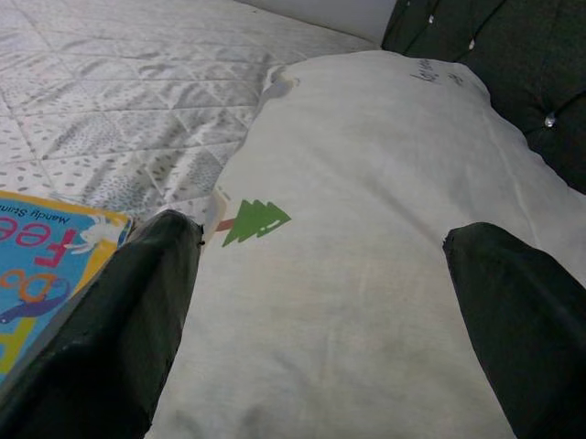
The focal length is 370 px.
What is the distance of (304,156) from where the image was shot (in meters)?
0.276

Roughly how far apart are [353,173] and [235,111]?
439mm

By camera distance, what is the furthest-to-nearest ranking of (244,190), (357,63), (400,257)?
(357,63)
(244,190)
(400,257)

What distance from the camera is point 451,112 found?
32.3 cm

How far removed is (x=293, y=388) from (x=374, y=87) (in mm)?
279

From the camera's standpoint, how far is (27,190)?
0.374 m

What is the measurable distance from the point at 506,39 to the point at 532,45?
0.220 ft

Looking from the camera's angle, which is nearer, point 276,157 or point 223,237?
point 223,237

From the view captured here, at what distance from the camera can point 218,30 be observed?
3.138 feet

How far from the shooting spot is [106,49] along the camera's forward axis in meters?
0.684

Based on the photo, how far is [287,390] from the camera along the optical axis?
17.4 cm

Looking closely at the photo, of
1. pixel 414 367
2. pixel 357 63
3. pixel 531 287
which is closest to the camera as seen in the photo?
pixel 531 287

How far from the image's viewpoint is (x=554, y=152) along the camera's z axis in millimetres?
398

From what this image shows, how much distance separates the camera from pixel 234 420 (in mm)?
176

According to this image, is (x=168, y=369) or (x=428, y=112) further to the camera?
(x=428, y=112)

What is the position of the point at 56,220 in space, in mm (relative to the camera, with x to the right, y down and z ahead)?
(-222, 4, 352)

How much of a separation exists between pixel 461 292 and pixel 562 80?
432 millimetres

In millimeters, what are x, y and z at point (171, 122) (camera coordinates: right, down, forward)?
(-177, -138, 551)

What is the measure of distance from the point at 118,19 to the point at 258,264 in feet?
2.772

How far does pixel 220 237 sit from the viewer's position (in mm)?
252

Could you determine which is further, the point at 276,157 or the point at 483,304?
the point at 276,157

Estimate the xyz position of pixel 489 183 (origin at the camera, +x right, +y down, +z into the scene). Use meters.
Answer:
(0.131, -0.022, 0.250)

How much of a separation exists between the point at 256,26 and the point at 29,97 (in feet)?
2.439
